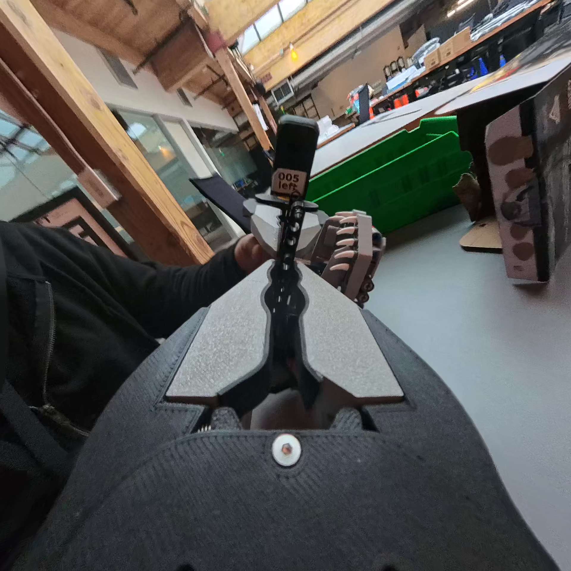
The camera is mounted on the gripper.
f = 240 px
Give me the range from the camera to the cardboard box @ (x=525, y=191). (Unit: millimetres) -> About 169 millimetres
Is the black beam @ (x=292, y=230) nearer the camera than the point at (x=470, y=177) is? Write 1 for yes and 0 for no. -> 1
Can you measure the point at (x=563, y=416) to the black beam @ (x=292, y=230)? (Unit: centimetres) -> About 18.2 centimetres
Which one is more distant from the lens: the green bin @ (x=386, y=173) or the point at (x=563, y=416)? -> The green bin @ (x=386, y=173)
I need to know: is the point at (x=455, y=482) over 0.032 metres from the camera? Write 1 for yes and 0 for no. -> 1
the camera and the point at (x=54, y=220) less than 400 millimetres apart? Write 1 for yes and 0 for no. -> 0
